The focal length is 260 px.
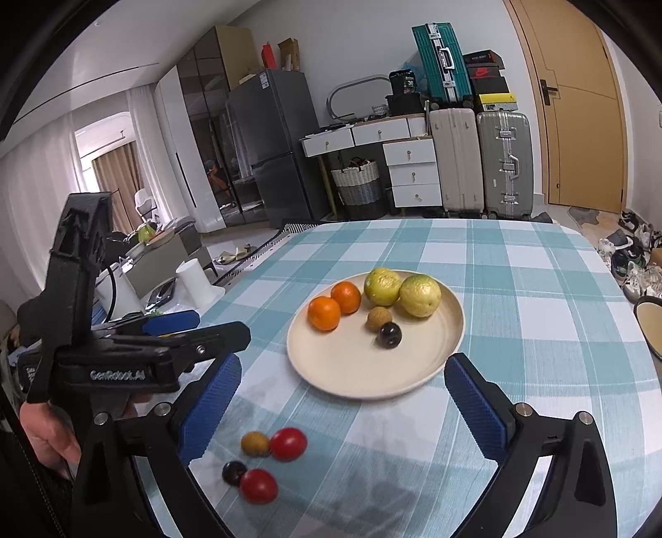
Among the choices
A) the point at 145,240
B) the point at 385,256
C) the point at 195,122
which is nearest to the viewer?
the point at 385,256

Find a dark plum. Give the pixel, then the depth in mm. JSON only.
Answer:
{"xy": [234, 472], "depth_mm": 163}

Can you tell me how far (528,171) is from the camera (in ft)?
4.19

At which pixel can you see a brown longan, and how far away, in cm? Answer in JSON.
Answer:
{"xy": [255, 443], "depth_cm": 18.6}

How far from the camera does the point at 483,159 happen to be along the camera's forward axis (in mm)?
1416

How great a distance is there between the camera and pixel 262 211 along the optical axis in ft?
8.85

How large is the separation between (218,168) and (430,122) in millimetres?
2550

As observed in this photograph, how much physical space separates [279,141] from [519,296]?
217.7 cm

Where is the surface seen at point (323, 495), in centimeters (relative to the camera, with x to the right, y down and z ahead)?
(-1.6, 17.0, 15.3)

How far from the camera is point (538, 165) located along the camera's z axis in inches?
60.89

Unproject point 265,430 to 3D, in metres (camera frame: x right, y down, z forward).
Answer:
(-0.078, 0.146, 0.218)

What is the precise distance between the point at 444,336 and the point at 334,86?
247.4 cm

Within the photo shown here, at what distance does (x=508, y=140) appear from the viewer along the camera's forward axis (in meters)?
1.23

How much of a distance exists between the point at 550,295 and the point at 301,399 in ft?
1.13

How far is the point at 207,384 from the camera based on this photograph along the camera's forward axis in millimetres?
80

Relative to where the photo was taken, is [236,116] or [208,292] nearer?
[208,292]

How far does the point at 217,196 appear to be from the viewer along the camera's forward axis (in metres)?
2.97

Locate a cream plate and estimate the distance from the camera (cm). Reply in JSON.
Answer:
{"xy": [364, 373], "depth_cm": 25.3}

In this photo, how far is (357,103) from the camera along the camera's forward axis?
1813mm

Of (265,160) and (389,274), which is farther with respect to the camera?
(265,160)
